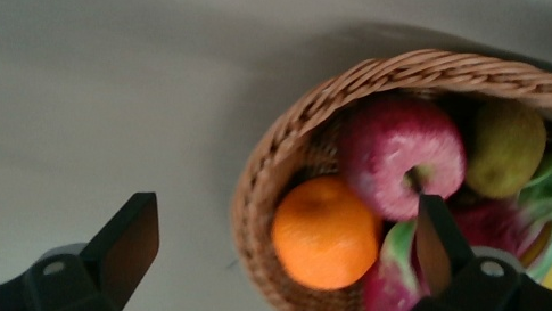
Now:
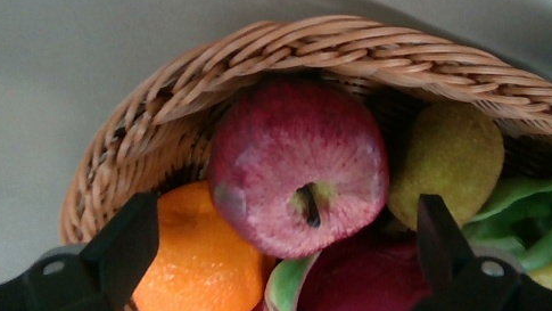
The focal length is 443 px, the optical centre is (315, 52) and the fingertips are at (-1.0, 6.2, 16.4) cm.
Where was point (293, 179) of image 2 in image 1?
[404, 164]
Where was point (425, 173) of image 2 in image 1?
[490, 153]
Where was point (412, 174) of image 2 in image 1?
[481, 154]
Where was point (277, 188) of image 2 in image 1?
[394, 172]
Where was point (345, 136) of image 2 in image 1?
[436, 131]
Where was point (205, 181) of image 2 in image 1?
[323, 176]
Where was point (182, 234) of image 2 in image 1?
[318, 214]
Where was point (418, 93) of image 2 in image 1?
[474, 95]
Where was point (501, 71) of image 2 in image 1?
[537, 76]
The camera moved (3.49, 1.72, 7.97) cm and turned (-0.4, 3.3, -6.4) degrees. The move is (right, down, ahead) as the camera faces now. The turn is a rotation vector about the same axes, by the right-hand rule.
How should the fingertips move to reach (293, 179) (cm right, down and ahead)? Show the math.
Match in image 1: (404, 164)
Lens distortion: small
Without the rotation = (404, 164) rotated by (0.4, -3.3, 6.4) degrees = (365, 167)
Parallax in x = 365 - 293 = 72 px
Pixels from centre = 365 - 315 = 50 px
Depth = (focal length * move right - pixels from centre * move ahead) / parallax = (443 * 3.49 - 50 * 7.97) / 72 = (1546.07 - 398.5) / 72 = 1147.57 / 72 = 15.9 cm
Right of the camera = (x - centre x) * depth / focal length = (293 - 315) * 15.9 / 443 = -0.8 cm
Down from the camera = (y - centre y) * depth / focal length = (179 - 52) * 15.9 / 443 = 4.6 cm
Offset = (right, down, depth) - fingertips = (-0.8, 4.6, 15.9) - (-1.0, 6.2, 16.4) = (0.2, -1.6, -0.5) cm
Between the fingers? maybe
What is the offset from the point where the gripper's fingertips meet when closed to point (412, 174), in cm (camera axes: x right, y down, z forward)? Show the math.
Match in image 1: (481, 154)
Lens distortion: small
Without the rotation = (481, 154) rotated by (0.4, -3.3, 6.4) degrees = (440, 165)
Parallax in x = 440 - 412 = 28 px
Pixels from centre = 440 - 315 = 125 px
Depth = (focal length * move right - pixels from centre * move ahead) / parallax = (443 * 3.49 - 125 * 7.97) / 28 = (1546.07 - 996.25) / 28 = 549.82 / 28 = 19.6 cm
Right of the camera = (x - centre x) * depth / focal length = (412 - 315) * 19.6 / 443 = 4.3 cm
Down from the camera = (y - centre y) * depth / focal length = (174 - 52) * 19.6 / 443 = 5.4 cm
Offset = (right, down, depth) - fingertips = (4.3, 5.4, 19.6) - (-1.0, 6.2, 16.4) = (5.3, -0.8, 3.2) cm
Between the fingers? no
